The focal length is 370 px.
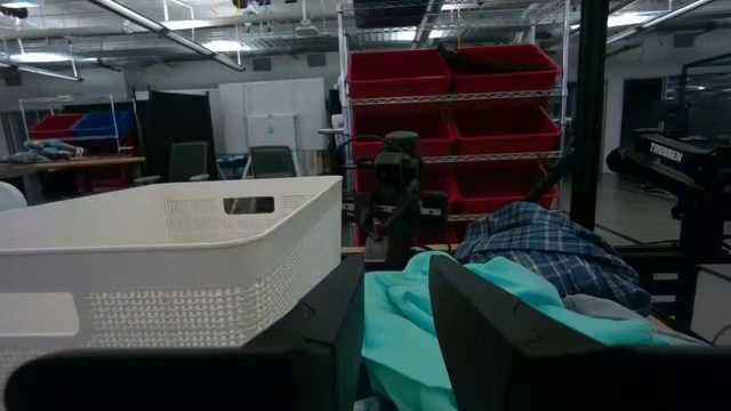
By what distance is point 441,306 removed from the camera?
3.74 inches

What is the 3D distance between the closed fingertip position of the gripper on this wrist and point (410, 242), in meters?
0.661

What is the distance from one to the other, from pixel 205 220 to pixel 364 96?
1.801 m

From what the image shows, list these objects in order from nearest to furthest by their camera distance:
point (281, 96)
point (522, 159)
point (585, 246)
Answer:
point (585, 246) → point (522, 159) → point (281, 96)

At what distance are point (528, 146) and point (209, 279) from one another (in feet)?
7.247

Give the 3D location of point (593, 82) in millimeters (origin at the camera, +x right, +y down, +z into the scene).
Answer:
(415, -234, 677)

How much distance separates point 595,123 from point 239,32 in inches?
200.97

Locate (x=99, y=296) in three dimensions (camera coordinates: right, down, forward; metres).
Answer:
(-0.146, 0.047, 0.199)

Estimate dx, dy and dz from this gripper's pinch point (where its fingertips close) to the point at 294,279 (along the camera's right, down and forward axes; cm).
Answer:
(-6.6, 3.4, 17.0)

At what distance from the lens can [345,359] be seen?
0.066 metres

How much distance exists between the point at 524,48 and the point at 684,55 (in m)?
4.300

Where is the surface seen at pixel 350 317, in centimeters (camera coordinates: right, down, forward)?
(-0.4, 2.1, 7.2)

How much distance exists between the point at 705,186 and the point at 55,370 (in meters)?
0.972

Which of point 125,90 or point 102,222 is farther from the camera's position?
point 125,90

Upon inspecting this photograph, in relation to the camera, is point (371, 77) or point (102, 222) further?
point (371, 77)

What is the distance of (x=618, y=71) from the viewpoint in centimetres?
501.2

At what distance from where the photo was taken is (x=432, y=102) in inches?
86.63

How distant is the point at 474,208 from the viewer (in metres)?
2.058

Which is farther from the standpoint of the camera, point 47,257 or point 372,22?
point 372,22

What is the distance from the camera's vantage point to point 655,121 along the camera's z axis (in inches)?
195.00

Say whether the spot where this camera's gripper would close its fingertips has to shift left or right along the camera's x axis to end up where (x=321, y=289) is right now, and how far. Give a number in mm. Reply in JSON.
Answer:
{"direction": "left", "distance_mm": 20}

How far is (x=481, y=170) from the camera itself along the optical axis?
224.9 cm

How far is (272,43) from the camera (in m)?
4.853

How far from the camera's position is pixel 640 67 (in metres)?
4.964

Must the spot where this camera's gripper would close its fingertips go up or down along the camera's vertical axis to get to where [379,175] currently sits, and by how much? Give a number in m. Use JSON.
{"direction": "up", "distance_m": 0.075}

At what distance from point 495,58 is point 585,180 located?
180.9 centimetres

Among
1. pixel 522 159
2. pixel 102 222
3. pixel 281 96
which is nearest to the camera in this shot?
pixel 102 222
